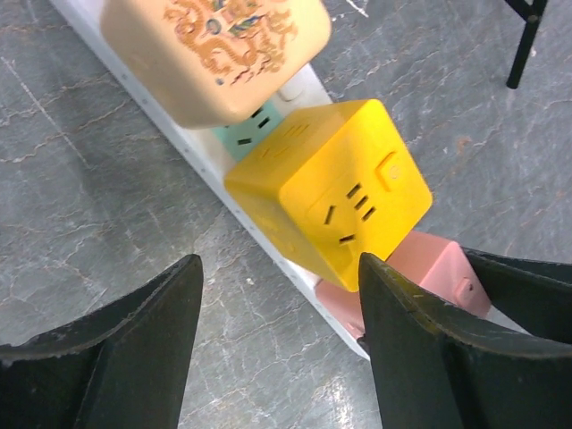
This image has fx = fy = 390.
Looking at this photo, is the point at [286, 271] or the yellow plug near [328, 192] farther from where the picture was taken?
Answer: the point at [286, 271]
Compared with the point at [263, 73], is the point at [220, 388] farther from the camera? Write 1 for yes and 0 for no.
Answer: 1
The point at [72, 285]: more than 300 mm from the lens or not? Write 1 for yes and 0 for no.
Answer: 0
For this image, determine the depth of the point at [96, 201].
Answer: 186 mm
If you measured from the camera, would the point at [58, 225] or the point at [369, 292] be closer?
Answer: the point at [369, 292]
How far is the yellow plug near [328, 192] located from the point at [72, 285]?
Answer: 134 mm
